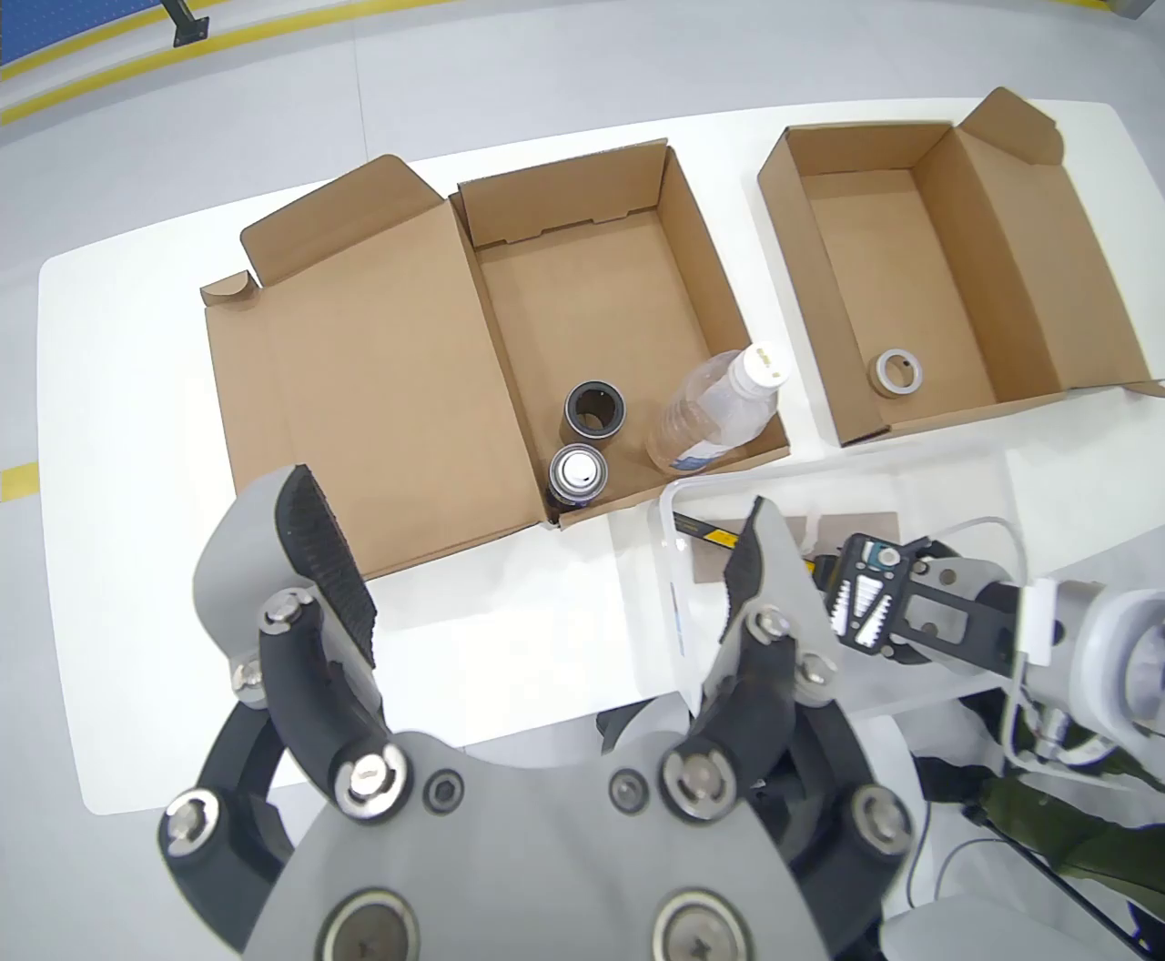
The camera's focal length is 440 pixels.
Would a ruler show the small can @ (576, 481) as wider than 8 centimetres?
Answer: No.
What's the as-the-crow-flies distance from the small can @ (576, 481) to the bottle @ (725, 401), in centimeters?
Answer: 11.5
